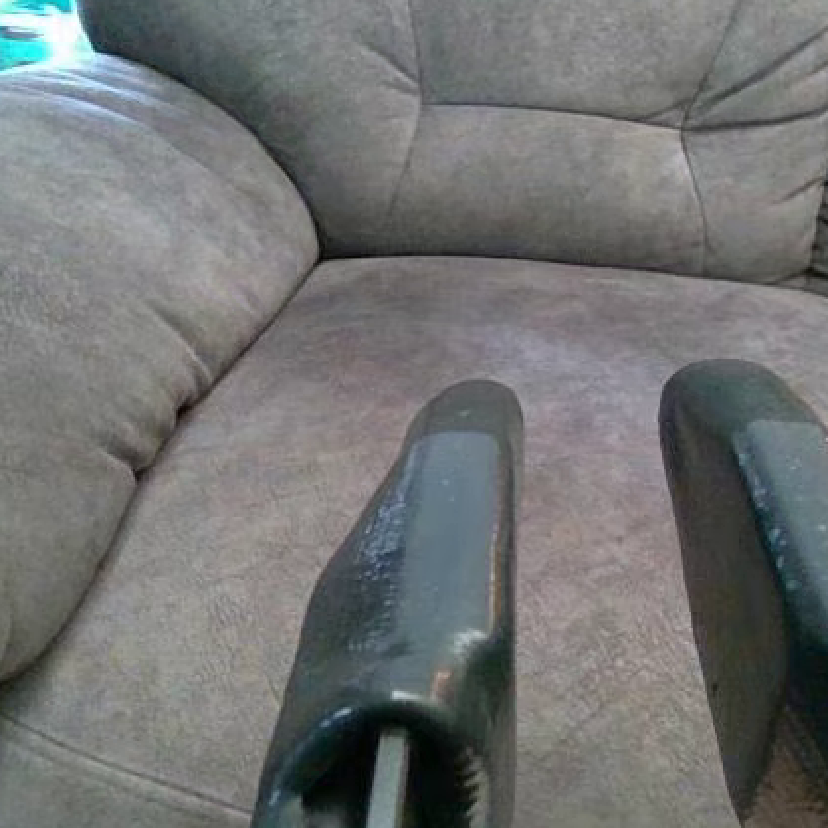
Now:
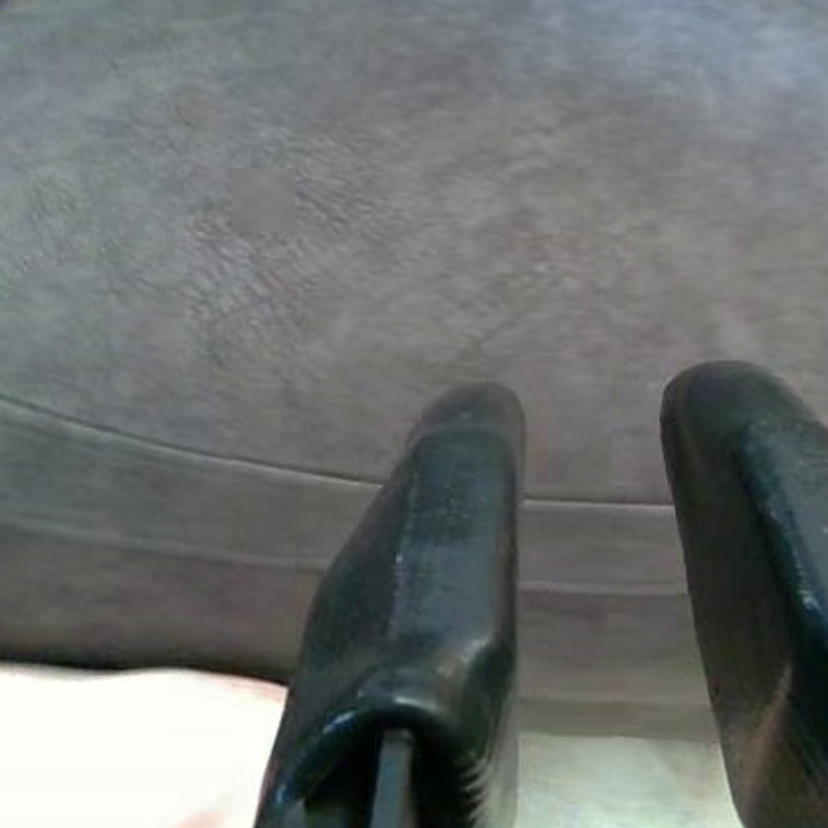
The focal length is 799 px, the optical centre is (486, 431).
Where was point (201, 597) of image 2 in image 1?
out of view
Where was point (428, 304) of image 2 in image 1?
[529, 698]
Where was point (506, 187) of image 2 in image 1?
[587, 590]
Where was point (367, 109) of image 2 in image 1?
hidden
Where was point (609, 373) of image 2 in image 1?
[685, 756]
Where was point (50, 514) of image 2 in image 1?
out of view
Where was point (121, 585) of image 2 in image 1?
out of view
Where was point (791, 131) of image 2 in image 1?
hidden
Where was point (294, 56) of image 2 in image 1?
hidden
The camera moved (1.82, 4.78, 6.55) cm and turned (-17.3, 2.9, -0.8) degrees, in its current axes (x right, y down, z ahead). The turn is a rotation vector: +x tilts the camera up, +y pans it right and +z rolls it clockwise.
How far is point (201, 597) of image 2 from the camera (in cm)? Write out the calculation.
Same point in image 1: out of view, so can't triangulate
Estimated depth ≈ 28.3 cm
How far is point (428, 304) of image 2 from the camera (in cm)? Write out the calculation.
Same point in image 1: (529, 698)
Lens distortion: small
Corrected for the turn = (529, 698) rotated by (17.3, -2.9, 0.8) degrees = (485, 447)
Disparity in y = 447 - 304 = 143 px
Pixels from centre = 447 - 431 = 16 px
Depth = (focal length * move down - pixels from centre * move ahead) / disparity = (799 * 4.78 - 16 * 6.55) / 143 = (3819.22 - 104.8) / 143 = 3714.42 / 143 = 26.0 cm
